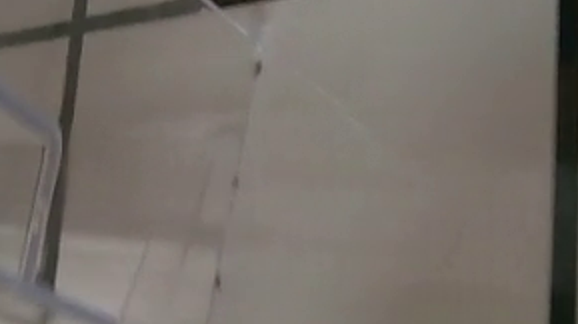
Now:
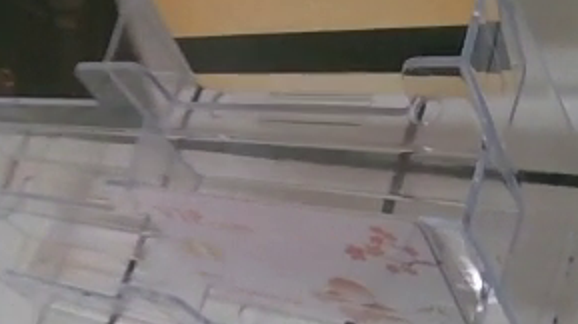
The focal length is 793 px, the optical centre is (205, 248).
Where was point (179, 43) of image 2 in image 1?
out of view
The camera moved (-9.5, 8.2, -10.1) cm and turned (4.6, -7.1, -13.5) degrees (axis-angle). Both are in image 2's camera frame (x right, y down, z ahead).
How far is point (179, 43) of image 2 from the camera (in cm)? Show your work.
Same point in image 1: out of view, so can't triangulate
Depth by eye ≈ 21.2 cm
